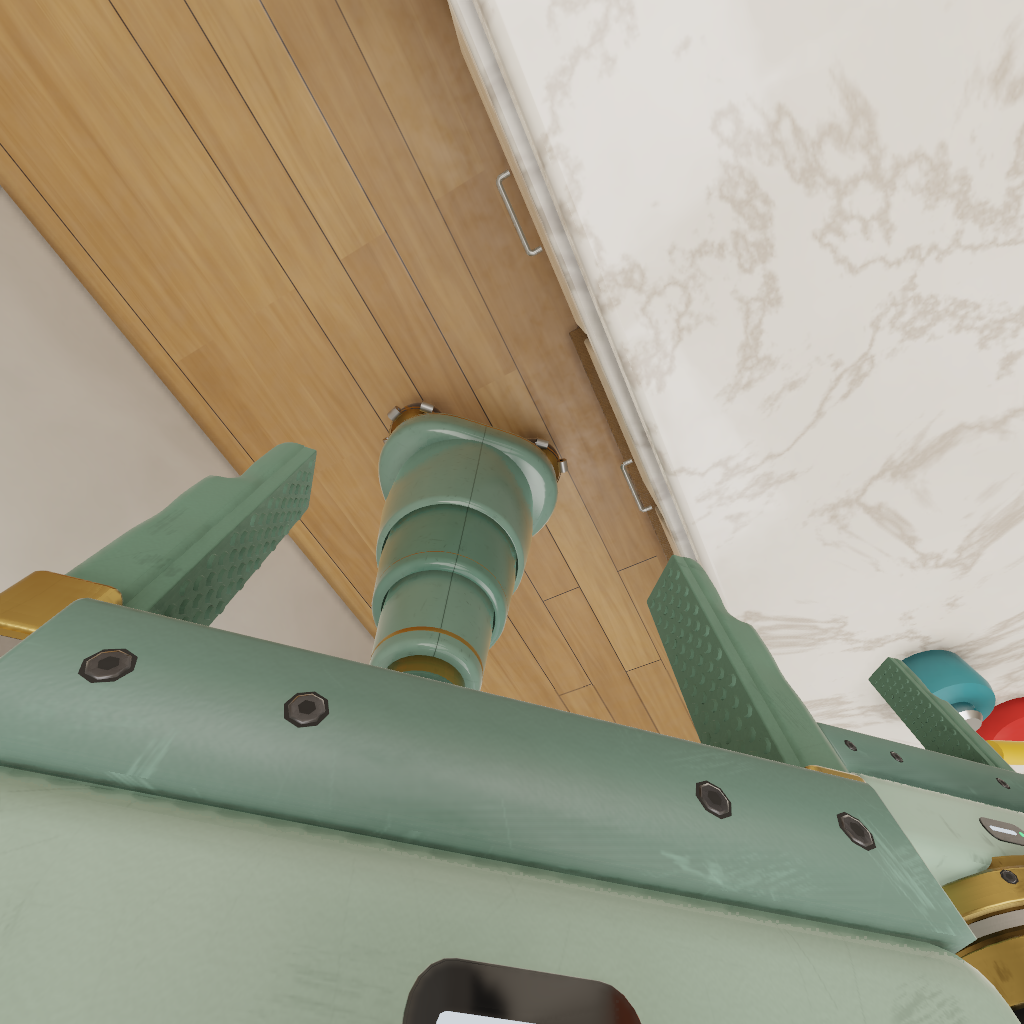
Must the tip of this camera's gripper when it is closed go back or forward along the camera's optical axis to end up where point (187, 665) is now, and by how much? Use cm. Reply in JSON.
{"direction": "back", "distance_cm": 9.8}

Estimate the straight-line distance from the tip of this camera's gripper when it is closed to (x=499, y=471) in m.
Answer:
0.956

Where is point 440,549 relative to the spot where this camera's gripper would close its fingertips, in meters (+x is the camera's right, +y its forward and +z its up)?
(-0.118, 0.699, -0.059)

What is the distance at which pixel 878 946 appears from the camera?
5.2 cm

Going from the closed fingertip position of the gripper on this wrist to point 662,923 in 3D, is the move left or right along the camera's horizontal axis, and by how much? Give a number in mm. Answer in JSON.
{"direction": "right", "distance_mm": 20}

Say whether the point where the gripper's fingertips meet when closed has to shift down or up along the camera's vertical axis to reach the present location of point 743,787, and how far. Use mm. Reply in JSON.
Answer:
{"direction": "down", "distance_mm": 30}

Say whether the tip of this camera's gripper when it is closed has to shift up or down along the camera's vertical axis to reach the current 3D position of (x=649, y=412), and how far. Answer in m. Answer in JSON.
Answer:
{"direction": "up", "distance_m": 0.102}

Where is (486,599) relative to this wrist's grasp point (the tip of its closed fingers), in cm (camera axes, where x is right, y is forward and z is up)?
(-3.9, 70.3, -14.6)

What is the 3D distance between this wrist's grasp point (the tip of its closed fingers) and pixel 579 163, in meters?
0.368

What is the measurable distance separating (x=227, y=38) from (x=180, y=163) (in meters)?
0.278

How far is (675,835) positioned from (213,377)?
5.370 feet

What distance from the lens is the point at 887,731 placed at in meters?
0.679

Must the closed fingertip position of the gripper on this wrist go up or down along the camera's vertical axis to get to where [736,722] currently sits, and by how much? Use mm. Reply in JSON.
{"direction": "down", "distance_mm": 39}

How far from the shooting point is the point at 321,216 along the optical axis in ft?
3.955

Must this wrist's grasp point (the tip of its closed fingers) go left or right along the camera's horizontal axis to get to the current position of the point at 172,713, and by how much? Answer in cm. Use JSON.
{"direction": "left", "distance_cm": 2.9}

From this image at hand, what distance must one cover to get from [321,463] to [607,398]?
0.875m

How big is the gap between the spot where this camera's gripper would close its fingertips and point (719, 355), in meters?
0.387

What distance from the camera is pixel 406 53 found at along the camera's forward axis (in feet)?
3.494

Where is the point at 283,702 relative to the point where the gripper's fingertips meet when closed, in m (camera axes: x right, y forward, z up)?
(-0.020, -0.098, -0.015)

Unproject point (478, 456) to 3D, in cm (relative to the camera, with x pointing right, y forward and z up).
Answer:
(-7.6, 111.7, 12.6)
